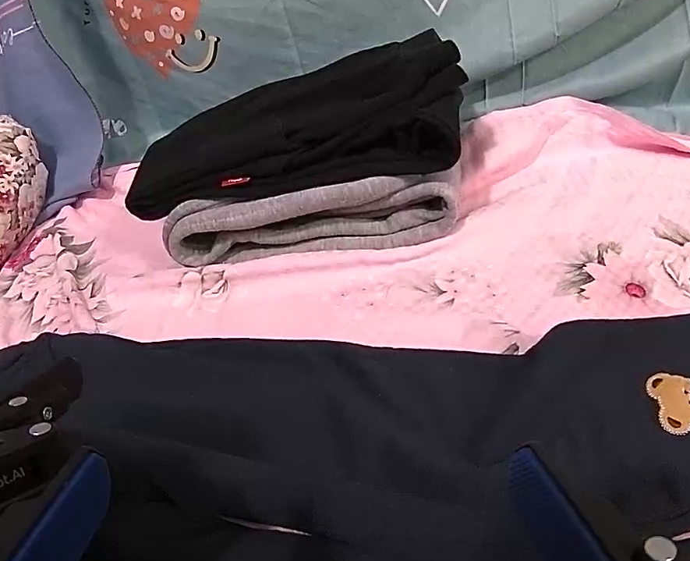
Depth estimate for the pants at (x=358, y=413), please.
Relative to the camera, the pants at (x=358, y=413) sits at a depth of 24.7 cm.
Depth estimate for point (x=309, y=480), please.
Relative to the camera, point (x=309, y=480) sits at a depth of 19.3 cm.
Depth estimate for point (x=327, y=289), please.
Relative to the camera, point (x=327, y=289) sits at a depth of 34.5 cm.
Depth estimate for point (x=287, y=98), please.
Relative to the camera, point (x=287, y=98) sits at a depth of 37.6 cm.
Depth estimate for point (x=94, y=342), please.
Relative to the camera, point (x=94, y=342) sits at a depth of 31.5 cm.
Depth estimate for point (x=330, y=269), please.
Relative to the camera, point (x=330, y=269) sits at a depth of 35.5 cm.
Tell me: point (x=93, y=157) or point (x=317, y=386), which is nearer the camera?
Looking at point (x=93, y=157) and point (x=317, y=386), what sits nearer the lens is point (x=317, y=386).
